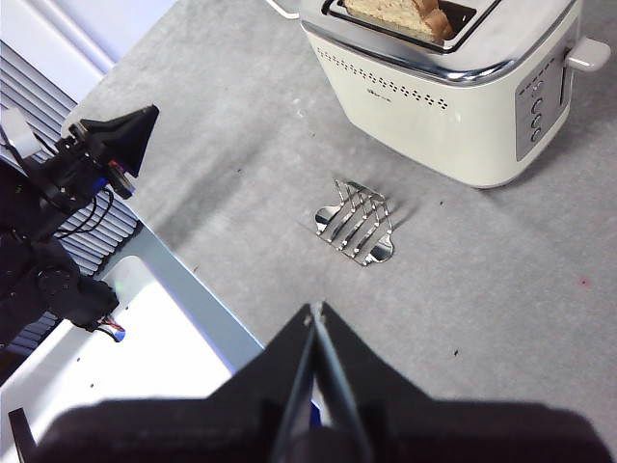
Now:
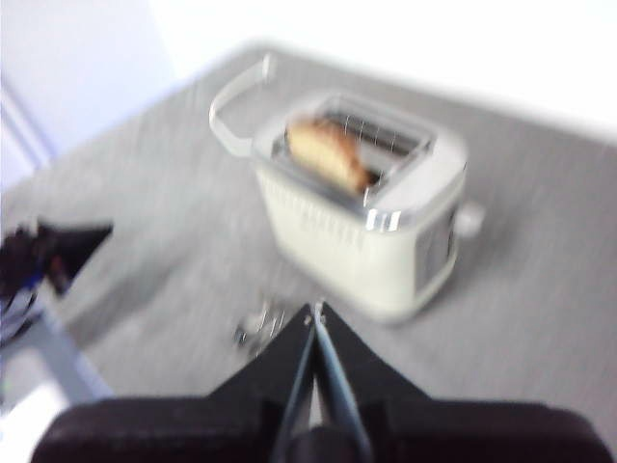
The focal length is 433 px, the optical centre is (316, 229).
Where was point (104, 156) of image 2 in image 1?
[159, 50]
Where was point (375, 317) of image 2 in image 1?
[468, 189]
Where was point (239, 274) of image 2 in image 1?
[312, 159]
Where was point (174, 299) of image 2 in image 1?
[250, 193]
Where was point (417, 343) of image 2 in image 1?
[520, 213]
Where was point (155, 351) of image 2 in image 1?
[242, 245]
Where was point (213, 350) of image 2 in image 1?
[296, 240]
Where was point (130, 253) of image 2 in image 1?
[202, 150]
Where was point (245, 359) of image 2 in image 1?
[328, 246]
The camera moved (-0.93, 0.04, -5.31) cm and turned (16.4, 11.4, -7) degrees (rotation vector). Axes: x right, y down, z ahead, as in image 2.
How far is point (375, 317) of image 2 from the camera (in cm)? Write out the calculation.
Same point in image 1: (468, 189)
Lens distortion: small
Corrected for the turn = (468, 189) rotated by (-16.4, -11.4, 7) degrees = (374, 326)
Shift in y = 326 - 317 = 9 px, too small to triangulate
Estimated depth ≈ 55.6 cm
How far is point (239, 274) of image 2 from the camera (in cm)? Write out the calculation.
Same point in image 1: (312, 159)
Lens distortion: small
Corrected for the turn = (312, 159) rotated by (-16.4, -11.4, 7) degrees = (225, 278)
Shift in x = 225 - 239 = -14 px
Pixels from centre = 225 - 316 = -91 px
Depth = (focal length * move right - pixels from centre * move ahead) / shift = (433 * (-0.93) - (-91) * (-5.31)) / (-14) = (-402.69 - 483.21) / (-14) = -885.9 / (-14) = 63.3 cm
